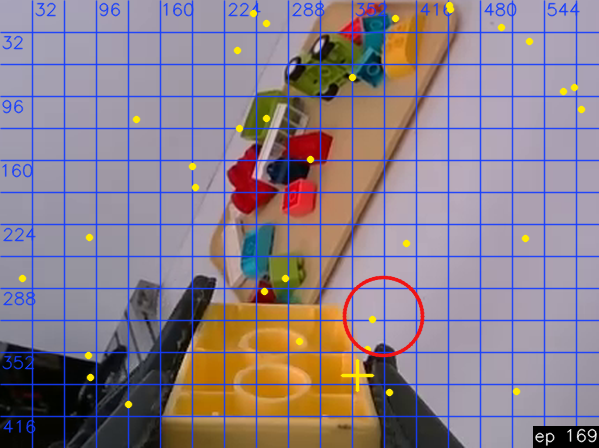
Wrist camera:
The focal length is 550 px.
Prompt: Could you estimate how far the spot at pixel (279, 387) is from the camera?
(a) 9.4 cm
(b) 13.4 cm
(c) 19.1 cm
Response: a

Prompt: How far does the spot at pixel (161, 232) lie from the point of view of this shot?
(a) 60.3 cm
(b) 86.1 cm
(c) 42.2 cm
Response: b

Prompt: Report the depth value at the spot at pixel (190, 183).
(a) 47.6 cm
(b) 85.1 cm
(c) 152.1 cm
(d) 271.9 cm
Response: b

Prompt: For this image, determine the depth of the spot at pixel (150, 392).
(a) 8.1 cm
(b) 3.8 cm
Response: a

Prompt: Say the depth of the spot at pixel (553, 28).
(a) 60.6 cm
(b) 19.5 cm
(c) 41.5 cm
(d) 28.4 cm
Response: c

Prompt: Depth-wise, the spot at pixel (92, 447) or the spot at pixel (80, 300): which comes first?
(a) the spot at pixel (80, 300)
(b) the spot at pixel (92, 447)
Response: b

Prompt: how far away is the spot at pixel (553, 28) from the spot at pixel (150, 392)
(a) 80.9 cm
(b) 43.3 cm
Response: b

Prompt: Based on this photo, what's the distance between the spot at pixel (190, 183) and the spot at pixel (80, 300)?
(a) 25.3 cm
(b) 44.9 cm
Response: a

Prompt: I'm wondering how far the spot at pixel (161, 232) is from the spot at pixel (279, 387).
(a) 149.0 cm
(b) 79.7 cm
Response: b

